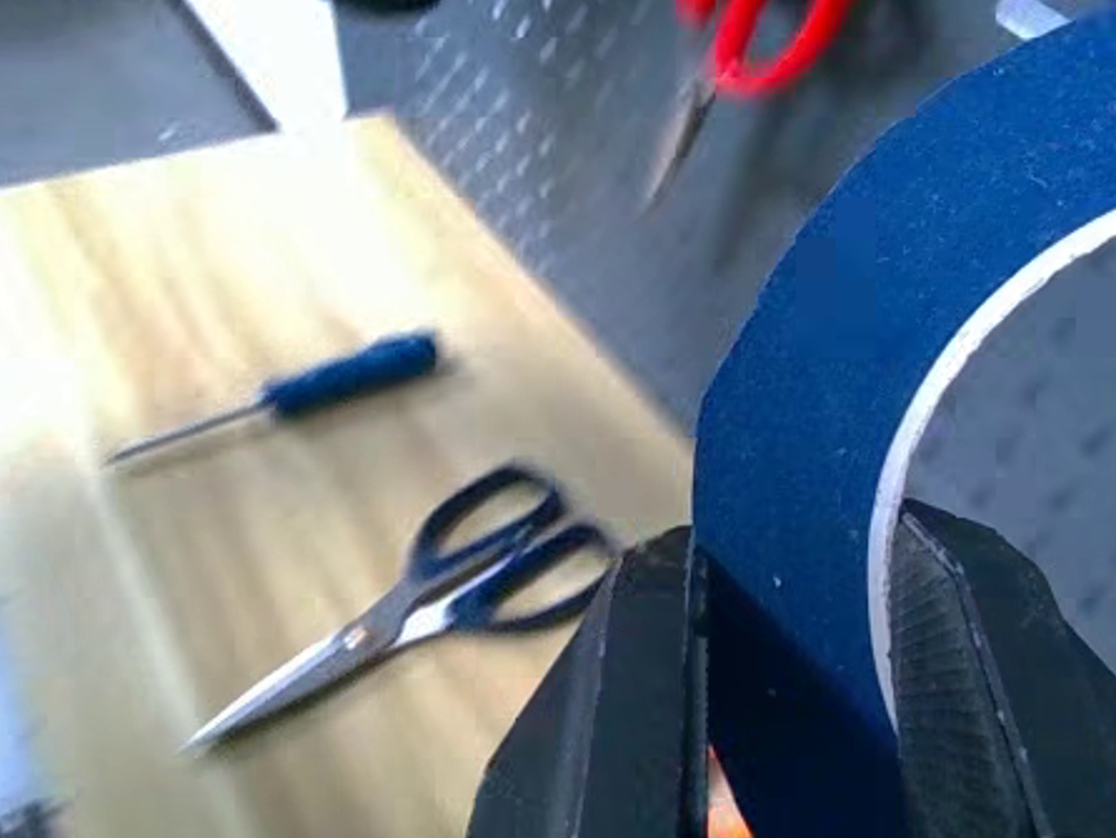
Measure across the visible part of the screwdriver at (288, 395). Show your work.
Physical span: about 15.3 cm
Edge pixels: (114, 453), (437, 346)
Apparent span = sqrt((437 - 114)^2 + (453 - 346)^2) = 340 px
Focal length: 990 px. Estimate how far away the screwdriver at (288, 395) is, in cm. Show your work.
Depth = focal length * physical span / apparent span = 990 * 15.3 / 340 = 44.5 cm
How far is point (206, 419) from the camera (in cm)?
45.9
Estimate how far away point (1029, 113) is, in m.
0.10
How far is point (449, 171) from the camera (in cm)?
61.0
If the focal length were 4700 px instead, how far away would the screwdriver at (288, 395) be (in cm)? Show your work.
Depth = focal length * physical span / apparent span = 4700 * 15.3 / 340 = 211.5 cm
